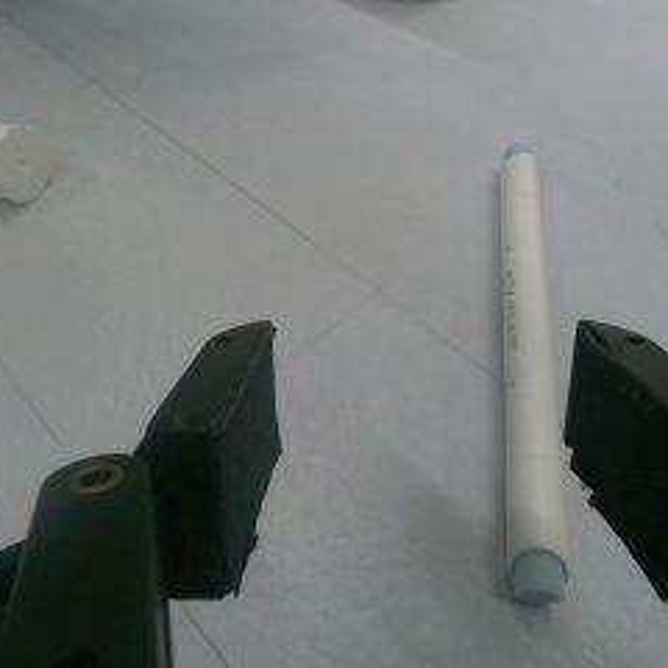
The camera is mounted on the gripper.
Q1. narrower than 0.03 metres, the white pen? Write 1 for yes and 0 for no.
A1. 1

